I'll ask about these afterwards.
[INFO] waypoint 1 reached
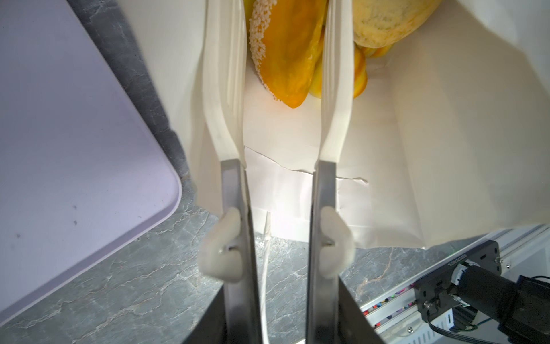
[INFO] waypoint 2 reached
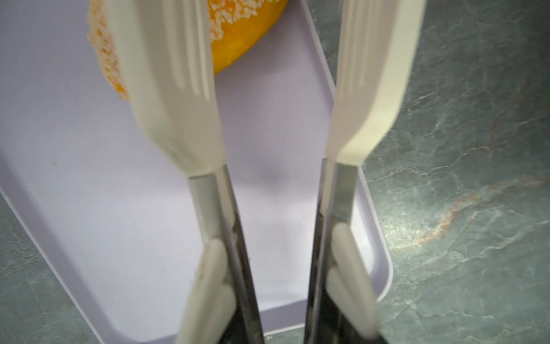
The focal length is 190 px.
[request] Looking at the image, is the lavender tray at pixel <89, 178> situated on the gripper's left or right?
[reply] left
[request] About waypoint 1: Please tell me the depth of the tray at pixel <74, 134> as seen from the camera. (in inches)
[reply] 7.6 in
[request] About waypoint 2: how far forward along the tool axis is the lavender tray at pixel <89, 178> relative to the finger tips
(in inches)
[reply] 3.1 in
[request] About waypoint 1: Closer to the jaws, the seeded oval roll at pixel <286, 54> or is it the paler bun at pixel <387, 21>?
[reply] the seeded oval roll
